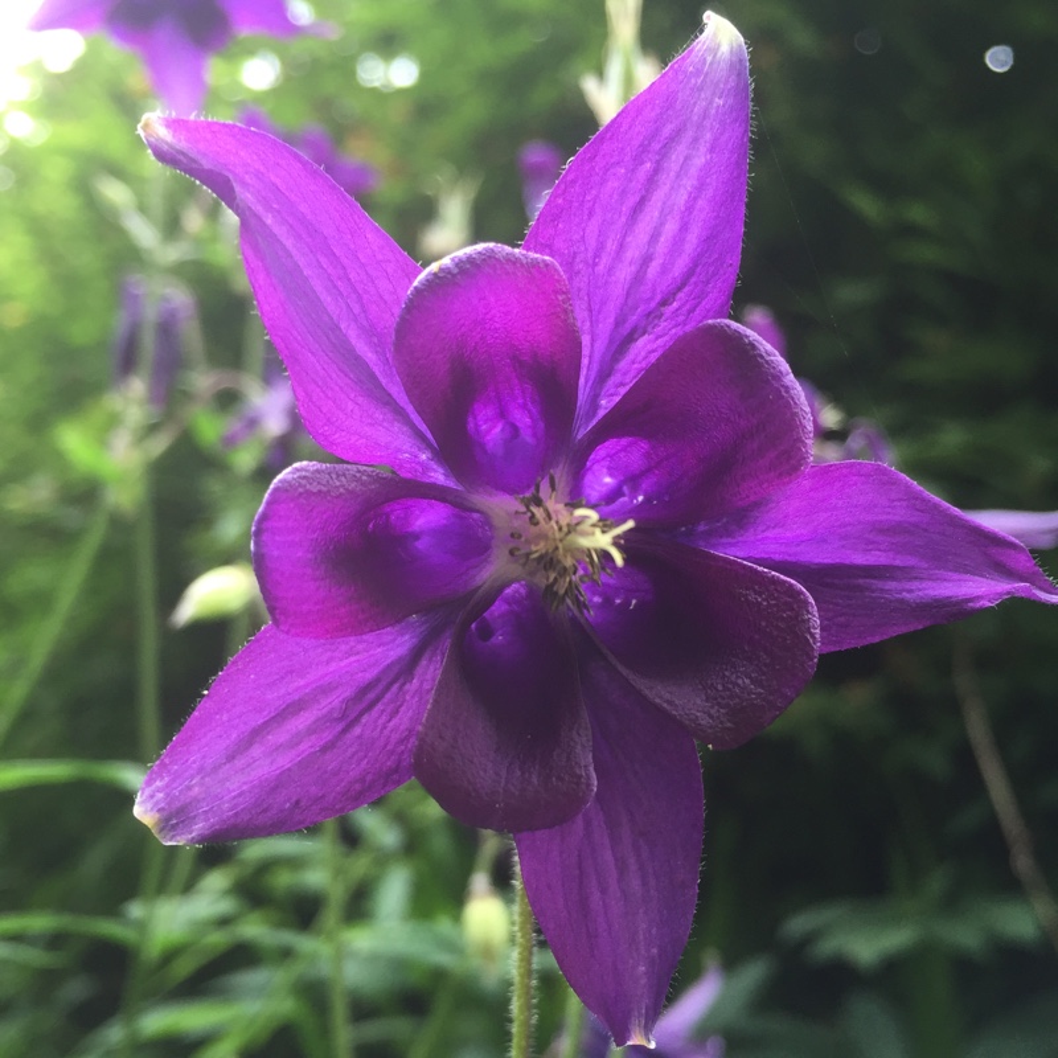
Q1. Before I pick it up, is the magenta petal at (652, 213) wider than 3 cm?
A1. No

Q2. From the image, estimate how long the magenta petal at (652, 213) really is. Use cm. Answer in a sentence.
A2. I'd guess 2.8 cm.

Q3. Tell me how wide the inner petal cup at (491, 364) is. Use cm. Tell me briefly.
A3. Close to 1.1 cm.

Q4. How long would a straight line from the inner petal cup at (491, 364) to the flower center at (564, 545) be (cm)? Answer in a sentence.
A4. That's roughly 1.4 cm.

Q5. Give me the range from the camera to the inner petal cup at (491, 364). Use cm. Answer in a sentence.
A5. The inner petal cup at (491, 364) sits about 10.1 cm away.

